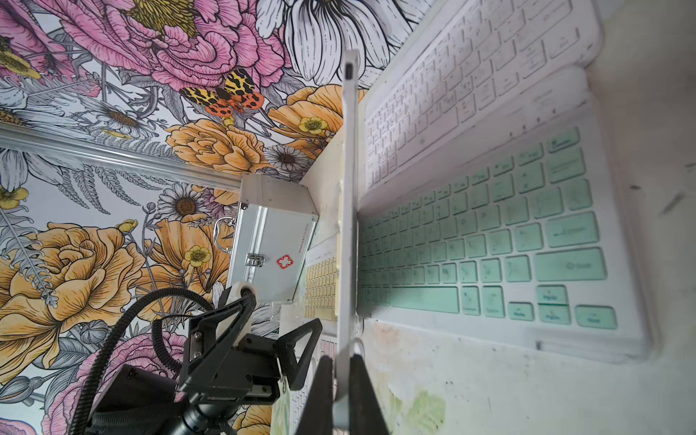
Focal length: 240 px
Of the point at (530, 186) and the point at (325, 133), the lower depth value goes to the point at (530, 186).
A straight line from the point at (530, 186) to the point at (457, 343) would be 0.120 m long.
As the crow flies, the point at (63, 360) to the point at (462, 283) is 0.837 m.
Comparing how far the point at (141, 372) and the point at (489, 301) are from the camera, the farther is the point at (141, 372).
